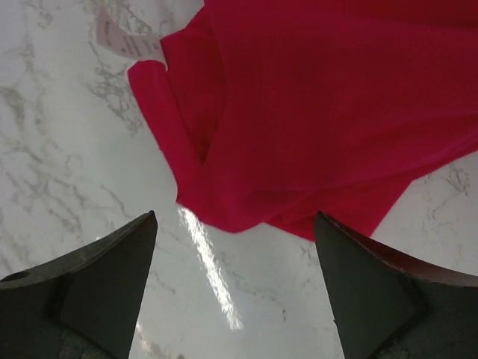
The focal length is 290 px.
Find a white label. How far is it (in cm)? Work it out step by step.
Location: (133, 46)
Endpoints: (96, 24), (165, 59)
Size in pixels = √((165 - 96)² + (59 - 24)²) = 77 px
Physical size ≈ 5.3 cm
Distance from the camera = focal length · physical size / size in pixels = 290 · 5.3 / 77 = 20.0 cm
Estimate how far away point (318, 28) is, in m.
0.17
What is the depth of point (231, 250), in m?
0.21
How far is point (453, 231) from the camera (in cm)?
19.1
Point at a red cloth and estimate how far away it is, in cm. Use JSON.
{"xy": [291, 110], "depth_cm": 18.0}
